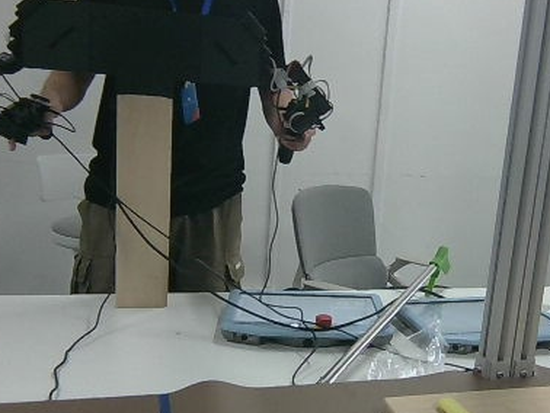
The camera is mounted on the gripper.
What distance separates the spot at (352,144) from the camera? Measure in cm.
approx. 266 centimetres

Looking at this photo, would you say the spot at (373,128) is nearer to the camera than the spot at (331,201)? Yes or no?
no

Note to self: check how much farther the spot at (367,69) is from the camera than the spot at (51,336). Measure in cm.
approx. 143 centimetres

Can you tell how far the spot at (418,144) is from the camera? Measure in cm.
approx. 270 centimetres

